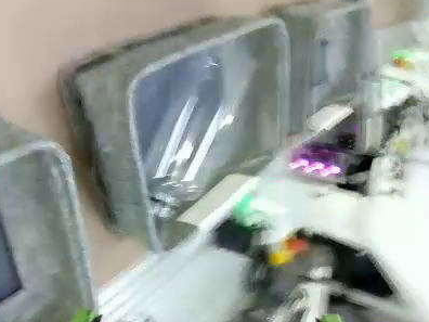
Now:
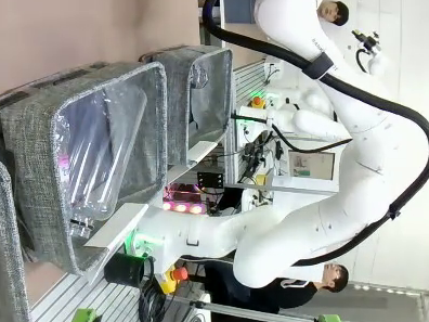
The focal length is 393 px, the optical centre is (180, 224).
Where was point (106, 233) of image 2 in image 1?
[200, 210]
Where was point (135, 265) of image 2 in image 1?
[245, 233]
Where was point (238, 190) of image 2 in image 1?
[369, 158]
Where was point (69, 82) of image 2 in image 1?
[162, 44]
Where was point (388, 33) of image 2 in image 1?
out of view
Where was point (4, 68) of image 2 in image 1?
[88, 26]
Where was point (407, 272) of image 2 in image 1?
out of view
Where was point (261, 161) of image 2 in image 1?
[401, 127]
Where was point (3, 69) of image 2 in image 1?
[87, 27]
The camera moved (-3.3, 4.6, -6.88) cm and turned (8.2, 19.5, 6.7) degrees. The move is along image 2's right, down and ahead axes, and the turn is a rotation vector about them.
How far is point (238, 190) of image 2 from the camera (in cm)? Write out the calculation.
In image 1: (369, 158)
Lens distortion: too large to triangulate
Depth ~ 219.8 cm
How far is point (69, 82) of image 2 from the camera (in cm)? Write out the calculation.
In image 1: (162, 44)
Lens distortion: too large to triangulate
Depth ~ 45.1 cm
